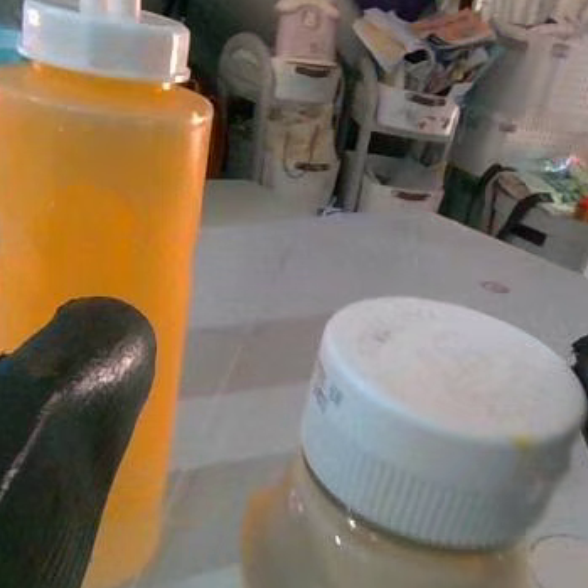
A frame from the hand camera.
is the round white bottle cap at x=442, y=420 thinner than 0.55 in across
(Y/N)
N
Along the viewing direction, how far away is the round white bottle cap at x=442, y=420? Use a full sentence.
The distance from the camera to the round white bottle cap at x=442, y=420 is 8.0 cm.
